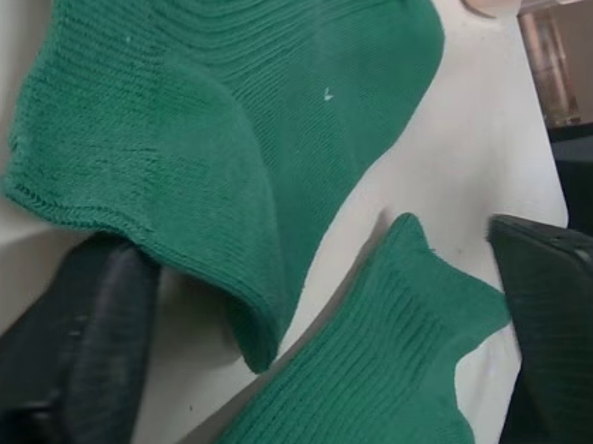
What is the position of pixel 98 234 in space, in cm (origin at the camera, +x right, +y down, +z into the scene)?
(-3.0, 0.2, 8.4)

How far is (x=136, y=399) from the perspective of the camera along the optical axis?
80mm

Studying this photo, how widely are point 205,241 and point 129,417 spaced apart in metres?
0.030

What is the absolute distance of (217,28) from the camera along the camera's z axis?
0.121 meters

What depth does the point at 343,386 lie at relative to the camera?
0.482 feet

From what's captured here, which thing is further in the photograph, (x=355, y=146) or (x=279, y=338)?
(x=355, y=146)

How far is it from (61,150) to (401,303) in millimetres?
128

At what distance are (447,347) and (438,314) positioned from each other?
0.037ft

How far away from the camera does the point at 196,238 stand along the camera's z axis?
3.65 inches

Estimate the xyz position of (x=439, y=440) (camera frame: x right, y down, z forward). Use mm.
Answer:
(46, 70, 185)

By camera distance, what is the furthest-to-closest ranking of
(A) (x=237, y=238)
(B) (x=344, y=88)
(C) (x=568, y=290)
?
(B) (x=344, y=88), (A) (x=237, y=238), (C) (x=568, y=290)

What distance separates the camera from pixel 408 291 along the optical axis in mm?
189

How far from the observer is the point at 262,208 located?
0.369 ft

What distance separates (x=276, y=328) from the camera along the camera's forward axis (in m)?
0.114

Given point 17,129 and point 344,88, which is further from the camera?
point 344,88

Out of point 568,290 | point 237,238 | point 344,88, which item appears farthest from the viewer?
point 344,88

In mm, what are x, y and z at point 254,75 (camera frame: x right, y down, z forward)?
(-10, -35, 131)

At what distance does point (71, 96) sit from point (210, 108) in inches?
1.16

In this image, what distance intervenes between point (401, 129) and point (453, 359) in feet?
0.290

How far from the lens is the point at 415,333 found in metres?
0.185

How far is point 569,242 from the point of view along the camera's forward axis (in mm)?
81

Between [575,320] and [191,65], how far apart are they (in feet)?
0.269
